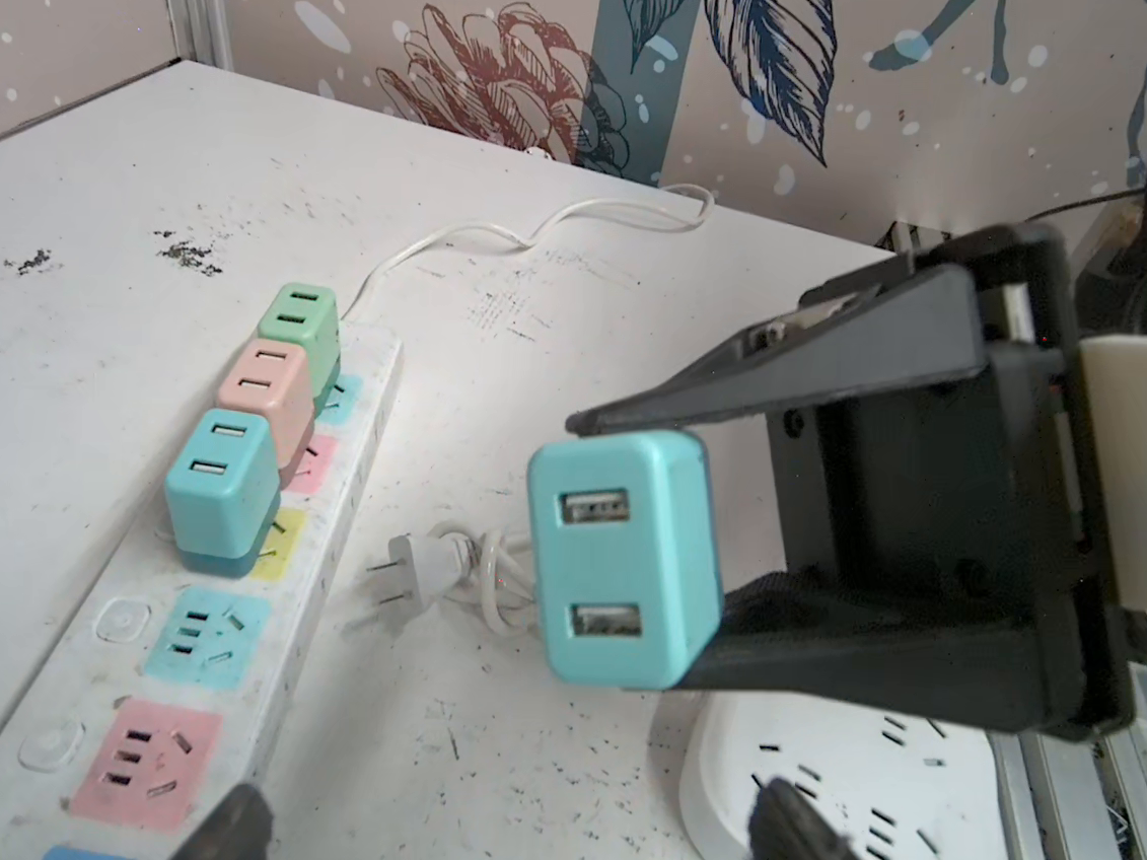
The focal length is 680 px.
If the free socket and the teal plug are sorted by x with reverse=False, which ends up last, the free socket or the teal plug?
The teal plug
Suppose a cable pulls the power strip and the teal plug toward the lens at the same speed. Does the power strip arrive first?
No
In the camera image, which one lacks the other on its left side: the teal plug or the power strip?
The power strip
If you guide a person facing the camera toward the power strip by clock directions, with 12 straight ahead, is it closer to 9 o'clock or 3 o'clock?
3 o'clock
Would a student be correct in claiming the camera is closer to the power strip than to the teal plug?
No
